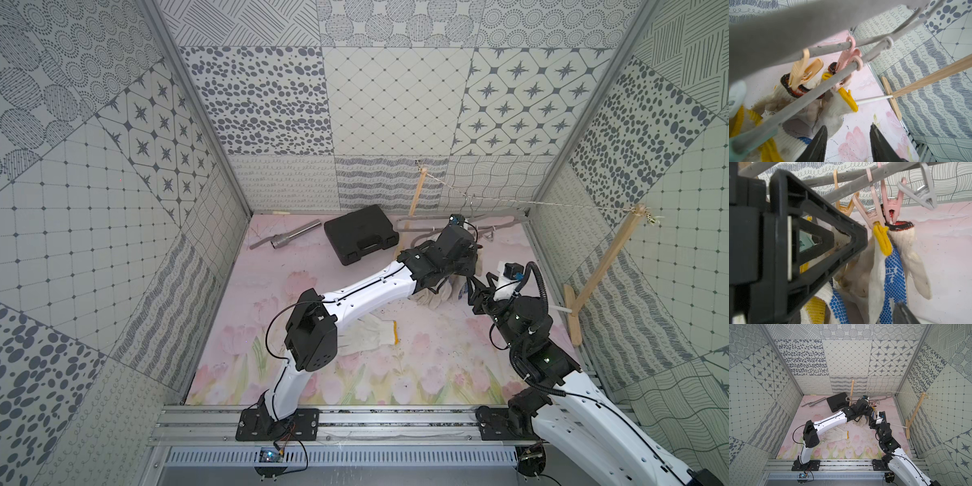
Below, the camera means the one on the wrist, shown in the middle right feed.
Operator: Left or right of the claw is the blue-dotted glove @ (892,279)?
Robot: Right.
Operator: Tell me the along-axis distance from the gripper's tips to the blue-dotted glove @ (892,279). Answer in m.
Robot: 0.096 m.
